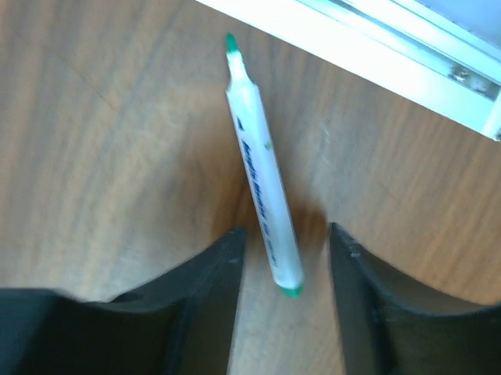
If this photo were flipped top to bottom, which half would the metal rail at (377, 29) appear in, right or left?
Right.
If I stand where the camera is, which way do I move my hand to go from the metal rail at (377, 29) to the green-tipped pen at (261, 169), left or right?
Left.
